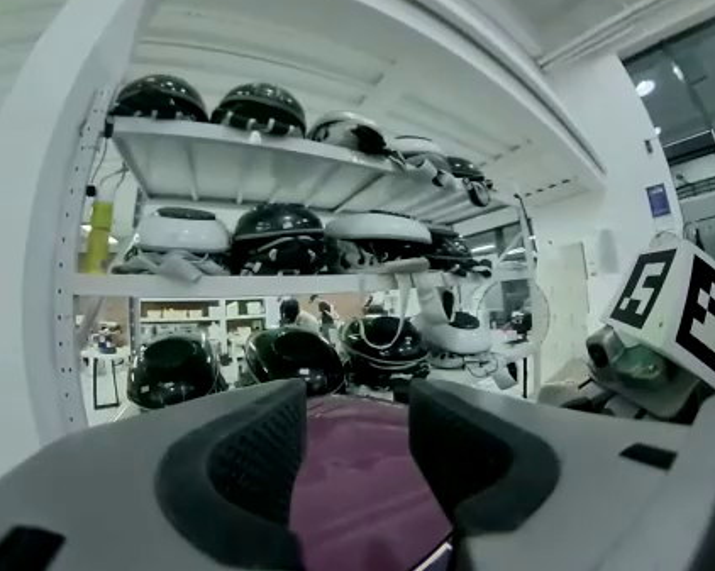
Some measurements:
- depth gap the spot at (544, 77) vs the spot at (260, 354): 2.28 meters
- front-most of the spot at (548, 368), the spot at (366, 409): The spot at (366, 409)
- farther object (the spot at (526, 60) | the spot at (444, 205)): The spot at (526, 60)
- distance camera to the spot at (202, 70): 1.18 meters
- est. distance the spot at (526, 60) to the spot at (366, 409): 5.31 meters
